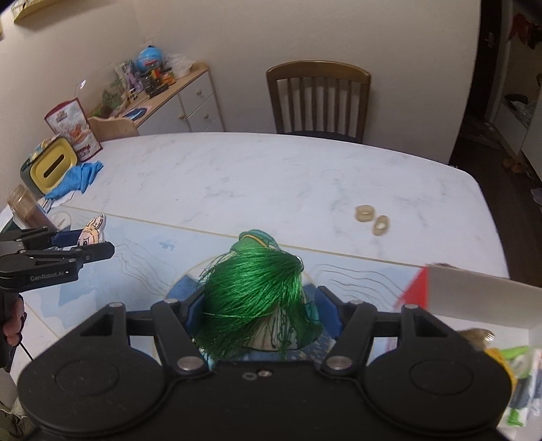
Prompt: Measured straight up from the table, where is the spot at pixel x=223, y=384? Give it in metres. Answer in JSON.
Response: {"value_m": 0.261}

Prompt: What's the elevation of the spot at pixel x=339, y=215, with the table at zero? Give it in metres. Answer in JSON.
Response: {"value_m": 0.000}

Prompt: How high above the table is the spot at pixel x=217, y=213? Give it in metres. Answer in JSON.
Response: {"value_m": 0.000}

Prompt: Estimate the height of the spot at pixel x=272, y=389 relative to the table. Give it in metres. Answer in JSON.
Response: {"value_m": 0.260}

